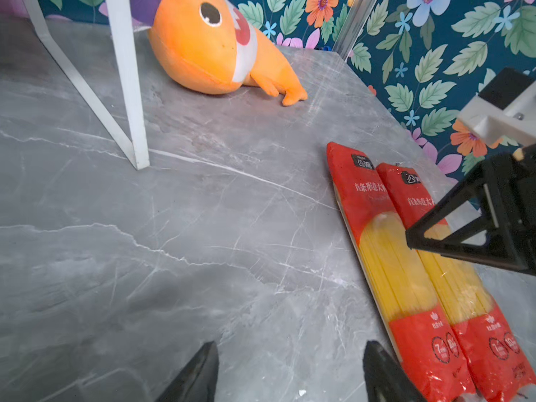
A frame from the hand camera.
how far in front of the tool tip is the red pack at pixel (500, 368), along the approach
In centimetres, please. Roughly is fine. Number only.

9

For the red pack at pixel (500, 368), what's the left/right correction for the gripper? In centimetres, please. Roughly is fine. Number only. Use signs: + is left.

-21

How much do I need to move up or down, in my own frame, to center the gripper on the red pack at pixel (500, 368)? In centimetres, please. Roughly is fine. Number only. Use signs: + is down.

15

